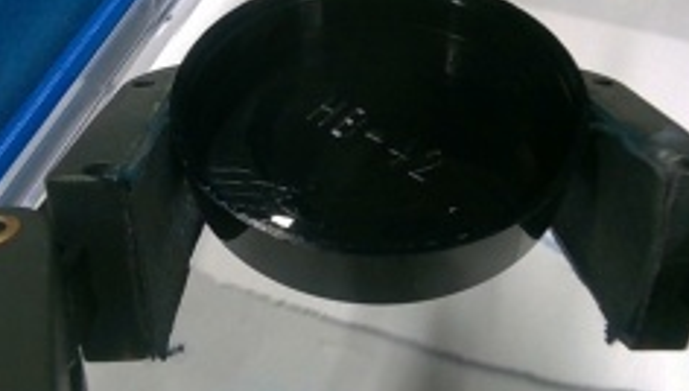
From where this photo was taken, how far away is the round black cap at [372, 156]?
About 8.8 cm.
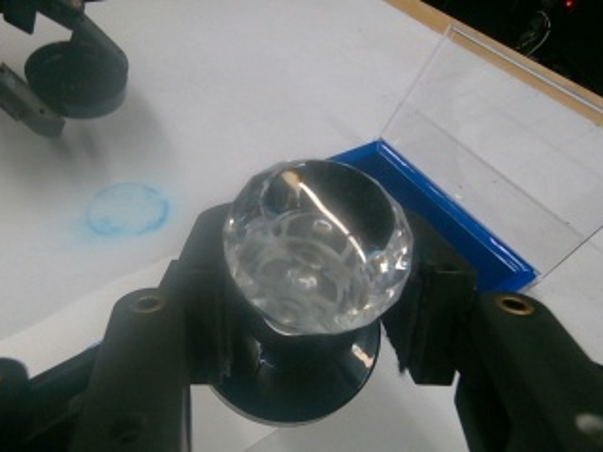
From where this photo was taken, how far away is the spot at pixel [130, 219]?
About 23.8 cm.
